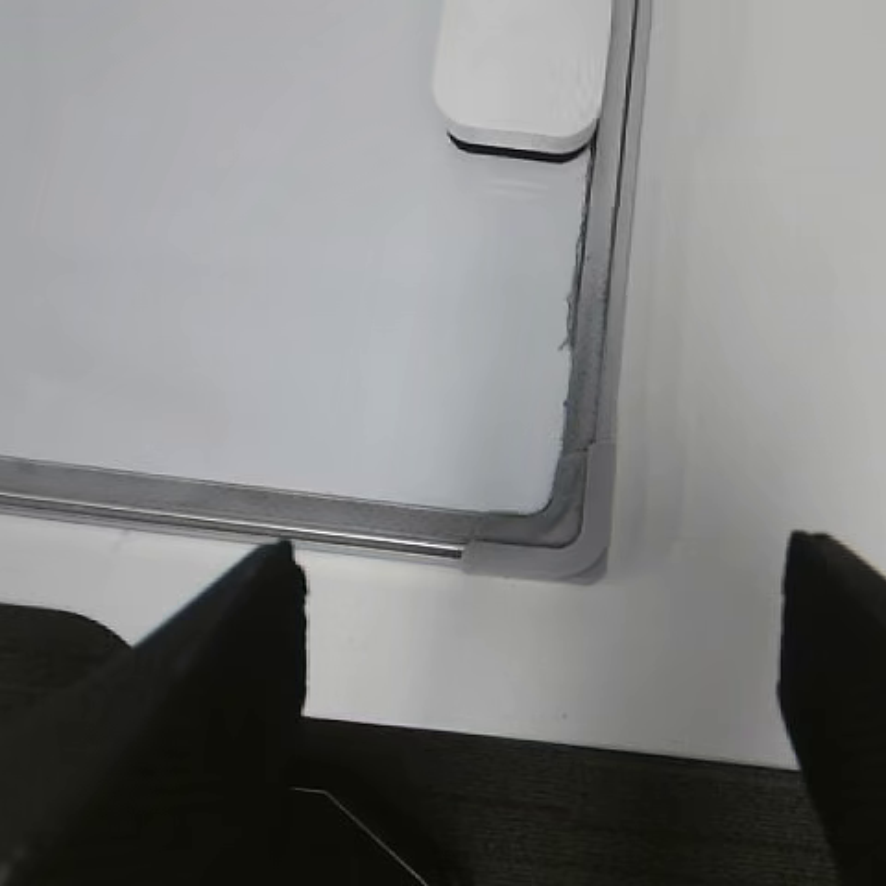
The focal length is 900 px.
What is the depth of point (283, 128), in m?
0.35
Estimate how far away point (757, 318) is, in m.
0.34
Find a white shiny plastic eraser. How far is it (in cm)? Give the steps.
Position in the image: (519, 63)
Endpoints: (436, 67), (604, 79)
Span in pixels = √((604 - 436)² + (79 - 67)²) = 168 px
Real span ≈ 6.2 cm
Depth = focal length × real span / span in pixels = 900 × 6.2 / 168 = 33.2 cm
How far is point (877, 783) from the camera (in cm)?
9.1
